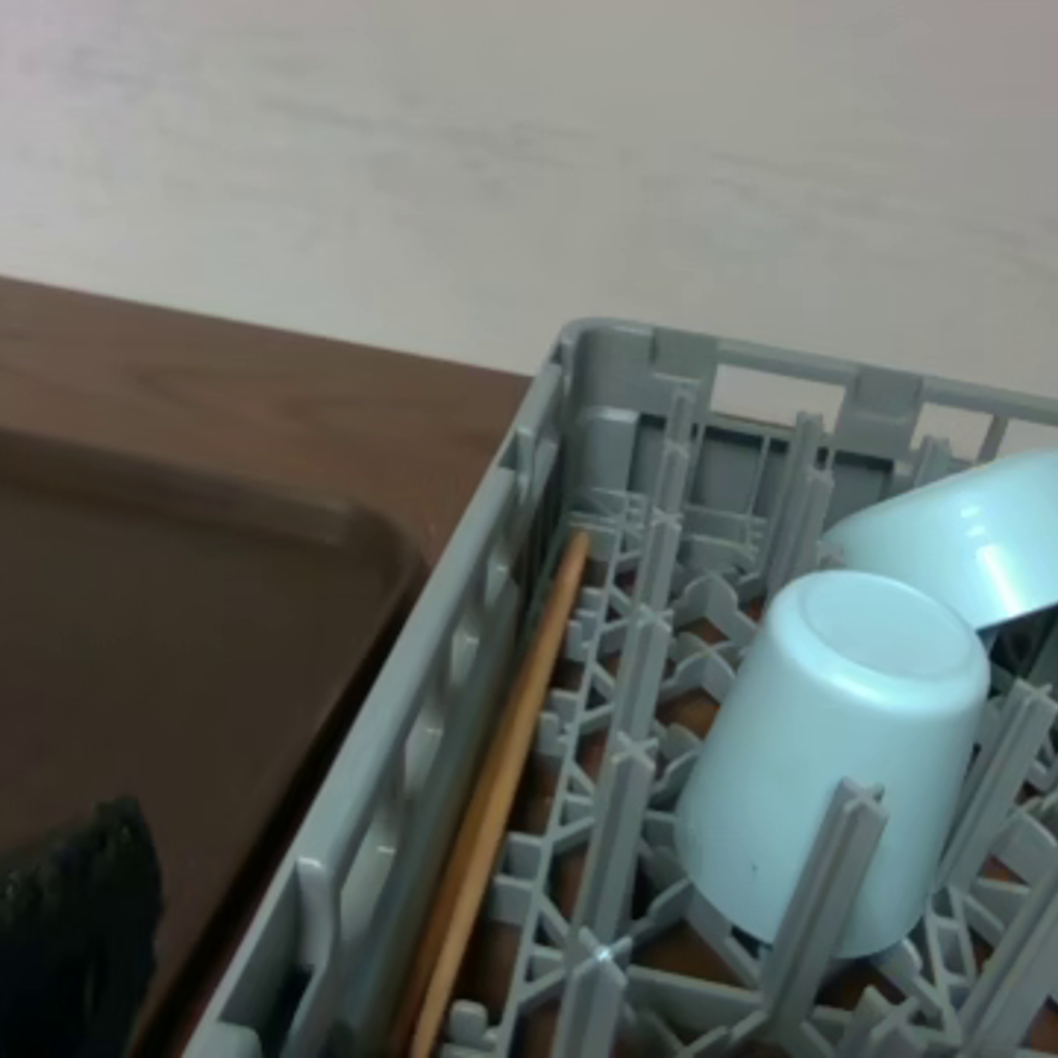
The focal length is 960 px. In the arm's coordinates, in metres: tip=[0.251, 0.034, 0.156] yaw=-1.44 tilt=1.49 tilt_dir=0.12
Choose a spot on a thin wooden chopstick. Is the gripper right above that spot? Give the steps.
Thin wooden chopstick: at (480, 833)
Where the gripper would land: below the picture
Error right in the picture ≈ -0.020 m
Error up in the picture ≈ 0.132 m
Picture right, in the arm's axes = (cos(yaw), sin(yaw)) = (cos(-1.44), sin(-1.44)) = (0.130, -0.991)
Picture up, in the arm's axes = (-sin(yaw), cos(yaw)) = (0.991, 0.130)
Move = error right × picture right + error up × picture up = -0.020 × (0.130, -0.991) + 0.132 × (0.991, 0.130) = (0.128, 0.037) m
Goal = tip + move = (0.251, 0.034) + (0.128, 0.037) = (0.379, 0.071) m
Distance to move = √(0.128² + 0.037²) = 0.133 m
Lined up (within 0.02 m)? 0.133 ≥ 0.02, so no
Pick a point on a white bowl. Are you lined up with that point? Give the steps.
White bowl: at (1009, 539)
Where the gripper would land: below the picture
Error right in the picture ≈ 0.134 m
Error up in the picture ≈ 0.194 m
Picture right, in the arm's axes = (cos(yaw), sin(yaw)) = (cos(-1.44), sin(-1.44)) = (0.130, -0.991)
Picture up, in the arm's axes = (-sin(yaw), cos(yaw)) = (0.991, 0.130)
Move = error right × picture right + error up × picture up = 0.134 × (0.130, -0.991) + 0.194 × (0.991, 0.130) = (0.210, -0.108) m
Goal = tip + move = (0.251, 0.034) + (0.210, -0.108) = (0.461, -0.074) m
Distance to move = √(0.210² + (-0.108)²) = 0.236 m
Lined up (within 0.02 m)? 0.236 ≥ 0.02, so no
